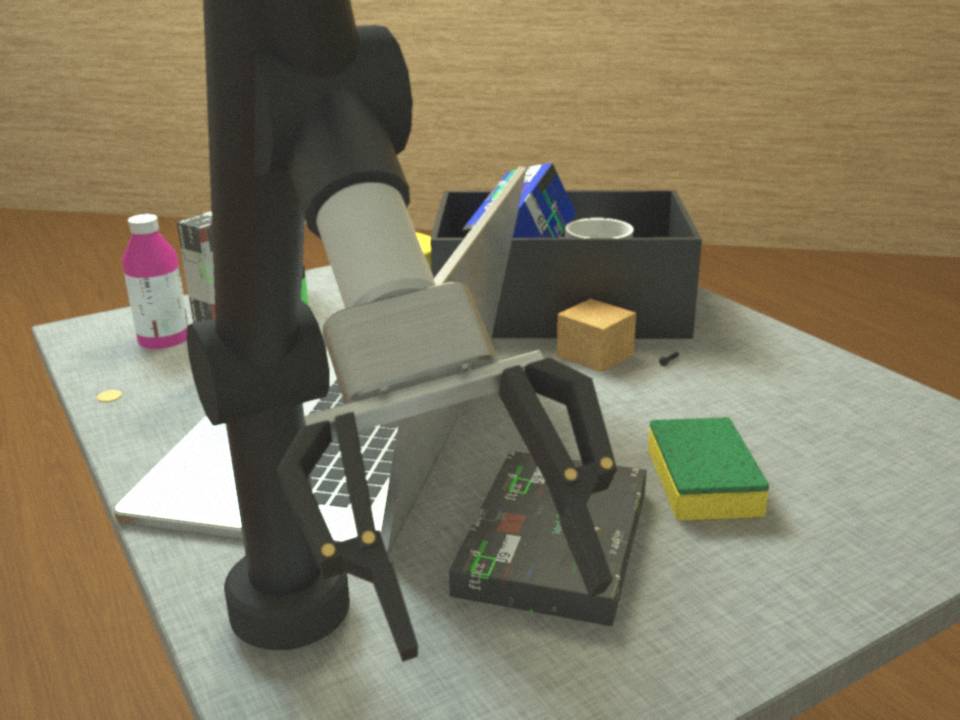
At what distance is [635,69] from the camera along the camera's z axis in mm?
3449

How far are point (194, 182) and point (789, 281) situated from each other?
8.066ft

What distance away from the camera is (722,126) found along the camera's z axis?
11.391ft

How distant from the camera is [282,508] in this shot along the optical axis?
611 mm

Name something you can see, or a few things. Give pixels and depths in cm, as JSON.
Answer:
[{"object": "bottle", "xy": [154, 286], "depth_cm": 105.4}]

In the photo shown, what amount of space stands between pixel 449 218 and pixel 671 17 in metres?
2.46

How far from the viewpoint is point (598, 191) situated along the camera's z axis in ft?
3.98

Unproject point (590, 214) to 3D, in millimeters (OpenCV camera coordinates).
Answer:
(144, -189, 1227)

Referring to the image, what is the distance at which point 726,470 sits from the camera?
0.78 meters

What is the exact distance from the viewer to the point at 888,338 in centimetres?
286.3

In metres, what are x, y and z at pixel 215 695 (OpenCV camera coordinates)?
(-0.170, 0.216, 0.606)

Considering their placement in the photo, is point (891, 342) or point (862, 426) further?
point (891, 342)

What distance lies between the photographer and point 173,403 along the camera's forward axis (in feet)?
3.17

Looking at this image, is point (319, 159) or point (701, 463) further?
point (701, 463)

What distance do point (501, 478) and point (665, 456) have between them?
14.1 centimetres

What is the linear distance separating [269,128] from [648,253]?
2.230 ft

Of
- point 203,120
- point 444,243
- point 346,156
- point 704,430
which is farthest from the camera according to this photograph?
point 203,120

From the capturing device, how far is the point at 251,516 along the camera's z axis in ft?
2.02
